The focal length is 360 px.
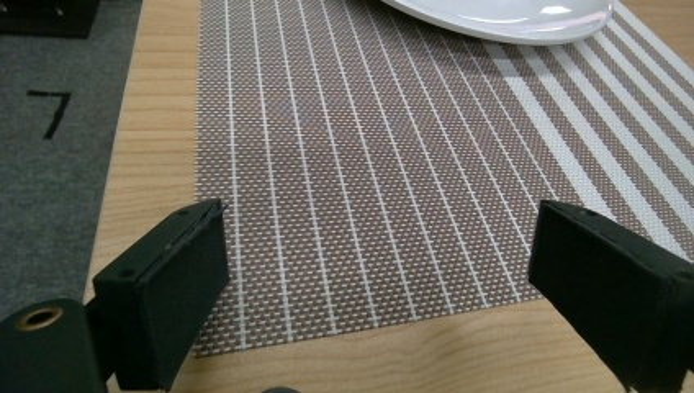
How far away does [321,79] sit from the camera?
16.2cm

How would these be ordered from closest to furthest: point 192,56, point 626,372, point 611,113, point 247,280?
point 626,372 < point 247,280 < point 192,56 < point 611,113

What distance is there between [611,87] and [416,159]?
144 millimetres

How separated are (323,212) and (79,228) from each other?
805 millimetres

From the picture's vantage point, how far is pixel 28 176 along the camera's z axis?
75.8 cm

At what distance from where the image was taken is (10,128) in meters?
0.812

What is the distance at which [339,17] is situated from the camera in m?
0.191

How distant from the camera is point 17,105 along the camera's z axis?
2.780 feet

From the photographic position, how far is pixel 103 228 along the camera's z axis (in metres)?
0.109

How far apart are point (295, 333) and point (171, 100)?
0.102 m

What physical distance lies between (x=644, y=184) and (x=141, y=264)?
201 millimetres

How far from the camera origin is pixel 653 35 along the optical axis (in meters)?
0.250

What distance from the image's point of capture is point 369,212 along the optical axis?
0.421ft

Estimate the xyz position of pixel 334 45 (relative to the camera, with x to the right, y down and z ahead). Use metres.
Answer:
(-0.006, -0.076, 0.177)

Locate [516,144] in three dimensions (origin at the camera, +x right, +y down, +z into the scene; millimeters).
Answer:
(77, -24, 161)

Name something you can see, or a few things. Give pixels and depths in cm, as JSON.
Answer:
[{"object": "mat", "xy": [369, 189], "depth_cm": 13.4}]

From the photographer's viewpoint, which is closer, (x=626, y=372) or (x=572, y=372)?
(x=626, y=372)

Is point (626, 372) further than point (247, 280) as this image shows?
No
